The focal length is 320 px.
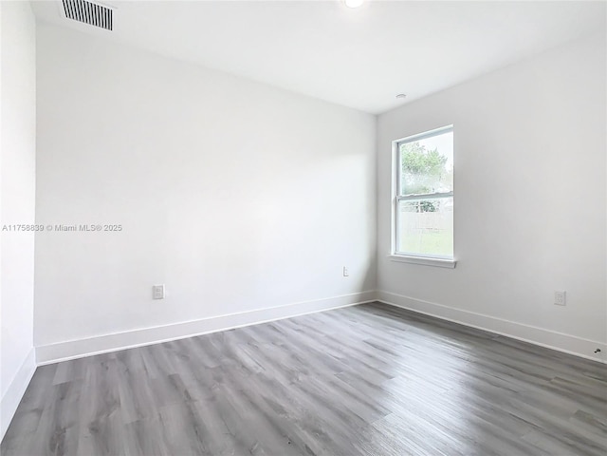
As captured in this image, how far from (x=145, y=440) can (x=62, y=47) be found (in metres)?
2.77

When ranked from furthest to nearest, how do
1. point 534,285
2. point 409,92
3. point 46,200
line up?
point 409,92 → point 534,285 → point 46,200

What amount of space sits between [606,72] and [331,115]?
8.13 feet

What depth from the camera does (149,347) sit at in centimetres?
267

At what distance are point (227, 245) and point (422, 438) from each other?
89.1 inches

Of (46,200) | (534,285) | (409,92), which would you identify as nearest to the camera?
(46,200)

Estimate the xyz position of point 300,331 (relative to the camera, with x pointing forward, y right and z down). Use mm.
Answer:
(3100, -32, 1005)

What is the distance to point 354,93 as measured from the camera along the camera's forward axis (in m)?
3.62

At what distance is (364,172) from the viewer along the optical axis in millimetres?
4234

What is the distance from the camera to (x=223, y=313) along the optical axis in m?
3.13

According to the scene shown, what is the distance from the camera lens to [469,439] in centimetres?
153

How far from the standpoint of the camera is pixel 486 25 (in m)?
2.35

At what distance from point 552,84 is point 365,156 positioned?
203cm

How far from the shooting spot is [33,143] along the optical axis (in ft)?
7.45

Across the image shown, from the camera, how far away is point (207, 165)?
304cm

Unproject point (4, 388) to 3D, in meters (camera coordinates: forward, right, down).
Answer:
(1.60, -1.51, 0.81)

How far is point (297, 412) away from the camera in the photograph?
1743 millimetres

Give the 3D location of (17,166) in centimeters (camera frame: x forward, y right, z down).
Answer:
(188, -169, -36)

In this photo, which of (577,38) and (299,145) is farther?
(299,145)

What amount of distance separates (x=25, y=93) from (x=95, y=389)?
194cm

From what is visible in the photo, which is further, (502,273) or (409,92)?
(409,92)

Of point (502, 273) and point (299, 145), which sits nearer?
point (502, 273)

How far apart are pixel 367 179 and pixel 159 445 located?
3.59 meters
